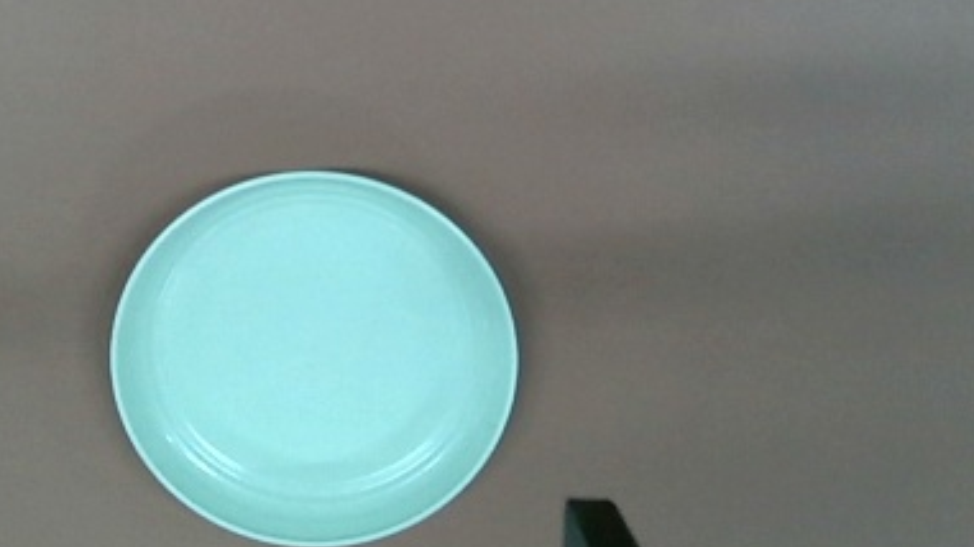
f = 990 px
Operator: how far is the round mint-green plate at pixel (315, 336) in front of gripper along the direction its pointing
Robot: Measured along the approach axis, the fingertips are short of the round mint-green plate by 33.0 cm.
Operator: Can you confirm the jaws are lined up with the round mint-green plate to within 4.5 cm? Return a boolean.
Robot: False
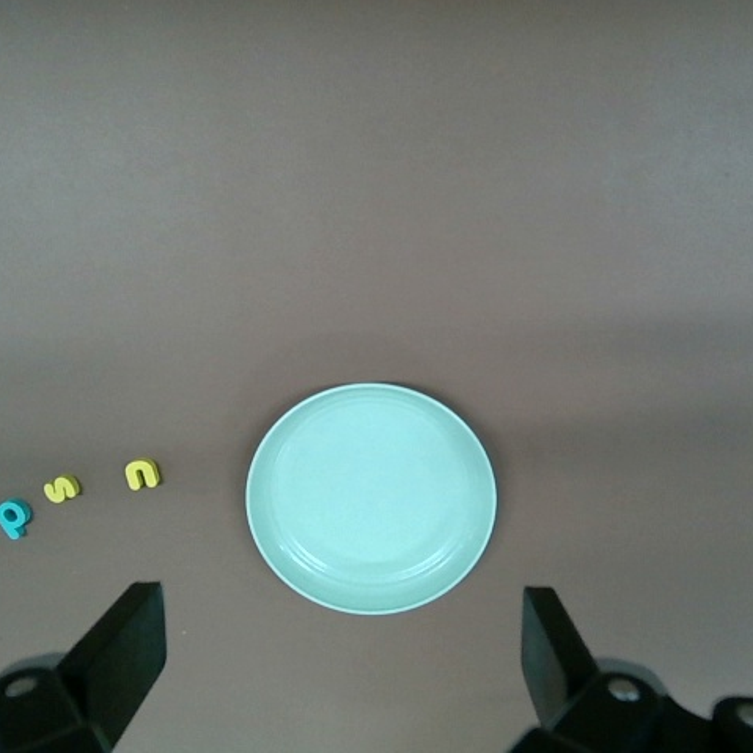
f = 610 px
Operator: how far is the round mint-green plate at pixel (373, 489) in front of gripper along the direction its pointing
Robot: Measured along the approach axis, the fingertips are short of the round mint-green plate by 33.1 cm.
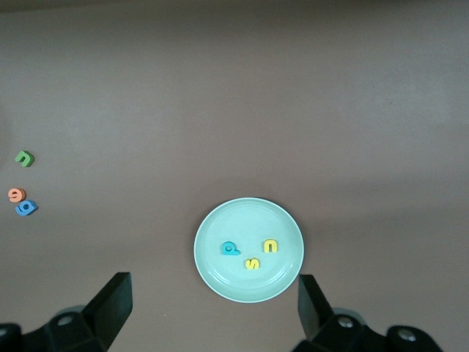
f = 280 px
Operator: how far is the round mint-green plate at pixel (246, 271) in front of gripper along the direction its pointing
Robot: Measured along the approach axis, the fingertips are short of the round mint-green plate by 35.5 cm.
